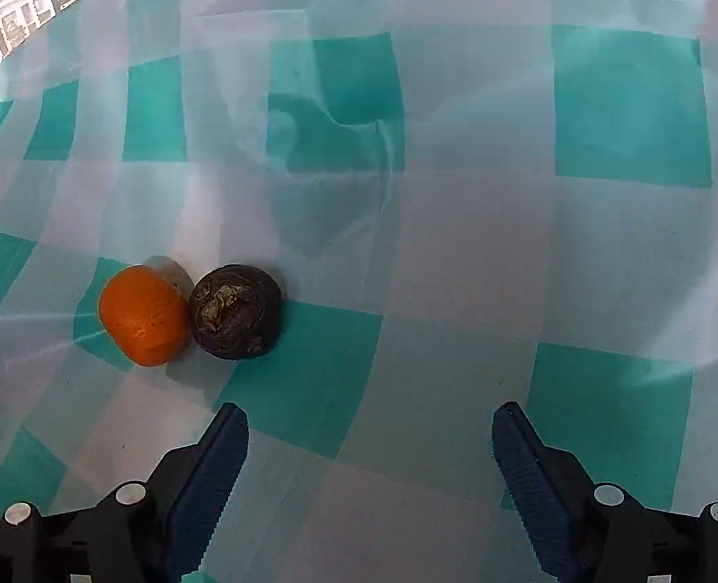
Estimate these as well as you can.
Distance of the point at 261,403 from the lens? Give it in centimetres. Somewhere near 15.5 centimetres.
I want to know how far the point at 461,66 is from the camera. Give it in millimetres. Estimated at 130 millimetres.
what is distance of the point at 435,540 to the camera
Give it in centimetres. The depth is 11.0 centimetres.
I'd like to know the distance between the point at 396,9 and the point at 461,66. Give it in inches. Around 1.2 inches.
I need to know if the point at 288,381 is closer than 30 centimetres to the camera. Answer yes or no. Yes.
